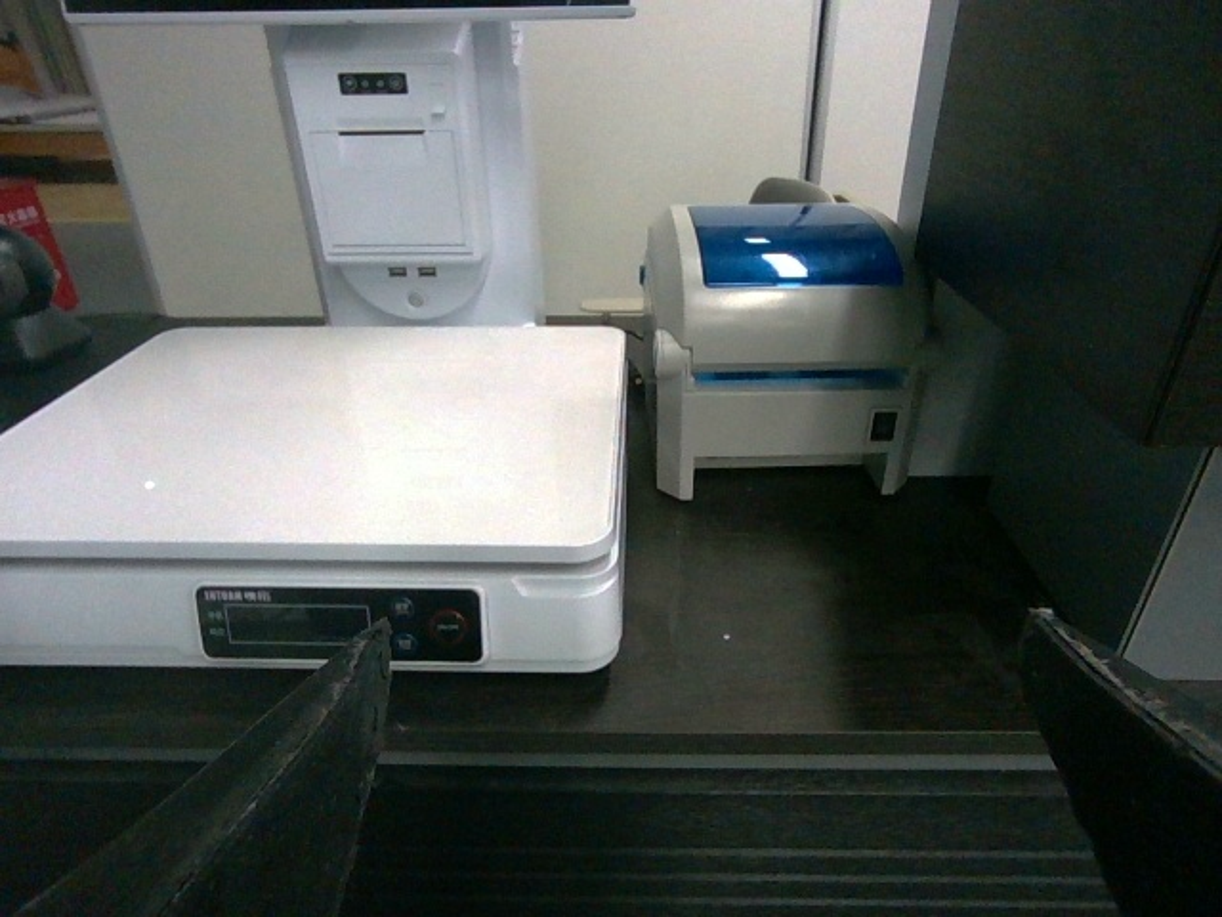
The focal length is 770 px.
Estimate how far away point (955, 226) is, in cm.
43.8
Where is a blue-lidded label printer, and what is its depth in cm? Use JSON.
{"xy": [793, 344], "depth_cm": 47.9}
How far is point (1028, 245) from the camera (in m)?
0.34
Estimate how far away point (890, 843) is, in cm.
38.7
